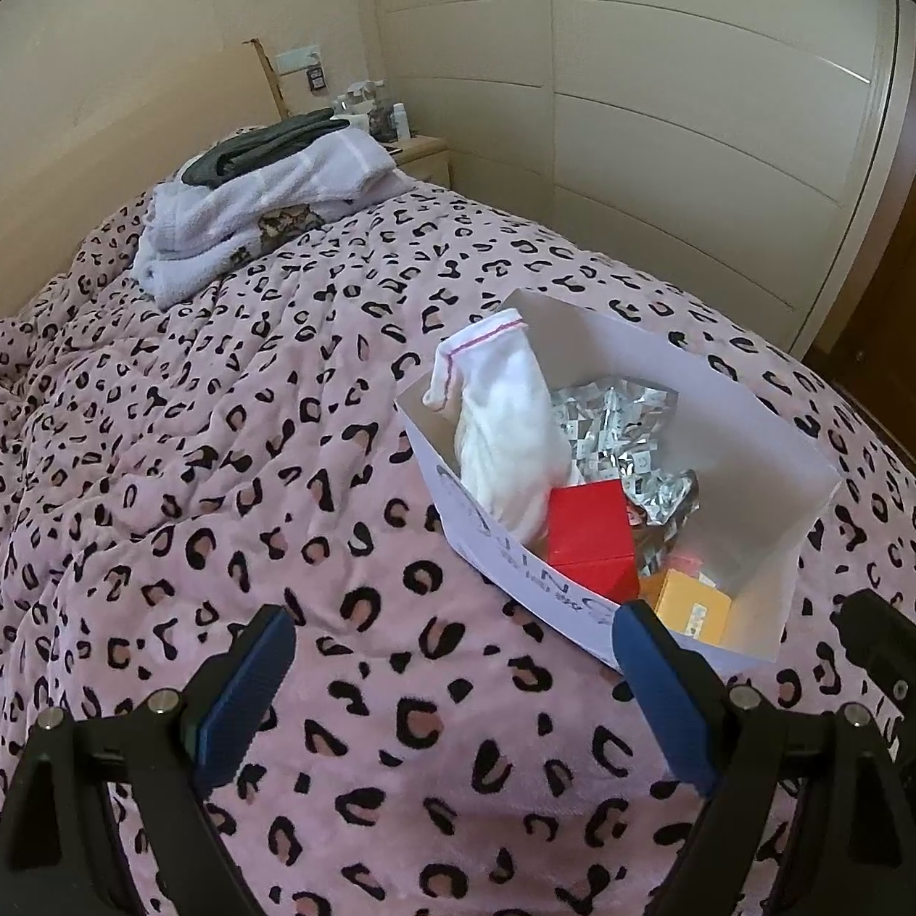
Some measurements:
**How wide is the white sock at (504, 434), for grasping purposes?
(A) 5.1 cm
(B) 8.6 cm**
A

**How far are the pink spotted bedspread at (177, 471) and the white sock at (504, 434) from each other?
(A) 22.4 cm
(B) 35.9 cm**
B

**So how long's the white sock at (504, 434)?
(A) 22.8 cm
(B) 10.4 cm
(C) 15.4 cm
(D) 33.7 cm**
B

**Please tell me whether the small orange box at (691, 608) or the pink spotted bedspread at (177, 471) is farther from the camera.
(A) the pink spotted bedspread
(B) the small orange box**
A

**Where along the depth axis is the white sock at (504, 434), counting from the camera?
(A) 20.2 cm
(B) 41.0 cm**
A

